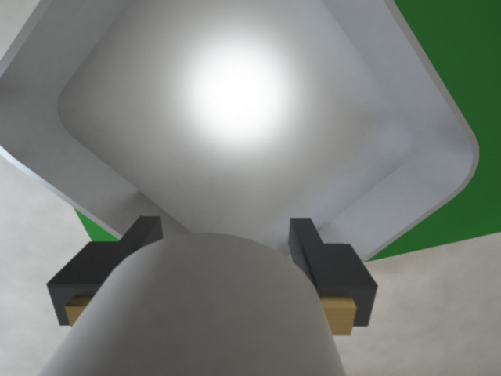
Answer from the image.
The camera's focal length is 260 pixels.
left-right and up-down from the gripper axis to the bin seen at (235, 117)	0.1 cm right, then 4.6 cm up
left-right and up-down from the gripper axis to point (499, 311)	36.3 cm right, then 21.8 cm down
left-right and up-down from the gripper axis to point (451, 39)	19.3 cm right, then 11.2 cm up
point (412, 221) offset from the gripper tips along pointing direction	6.2 cm
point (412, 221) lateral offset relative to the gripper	14.7 cm right
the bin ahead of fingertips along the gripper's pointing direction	12.6 cm
